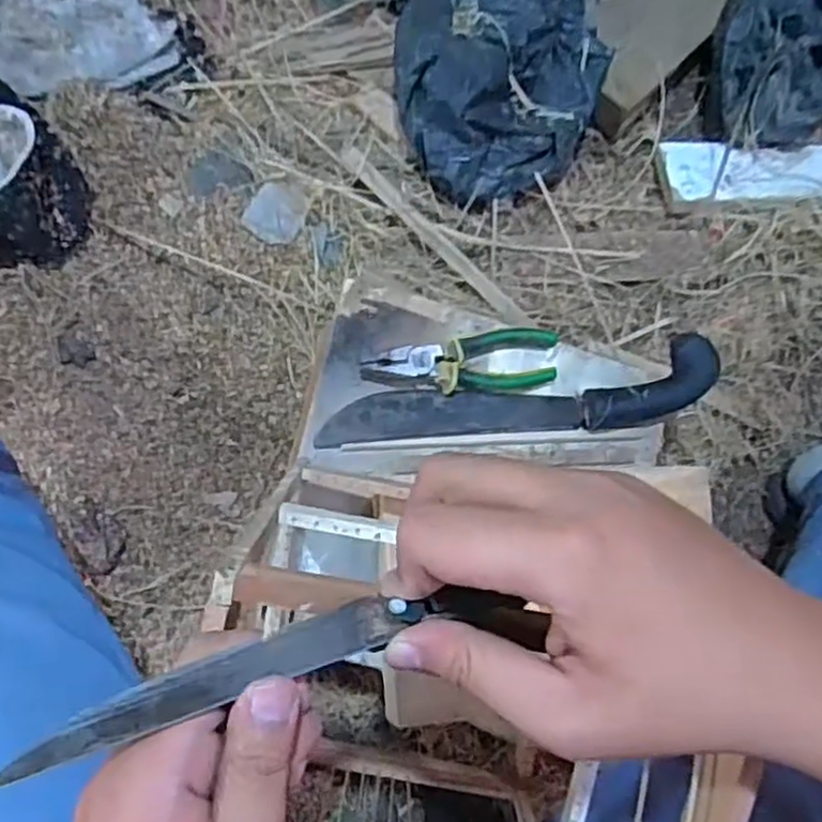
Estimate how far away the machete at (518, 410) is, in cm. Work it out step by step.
Edges: (314, 448), (719, 369)
Physical size ≈ 35.3 cm
Size in pixels = √((719 - 314)² + (448 - 369)²) = 413 px
Focal length ≈ 770 px
Distance from the camera = focal length × physical size / size in pixels = 770 × 35.3 / 413 = 65.8 cm
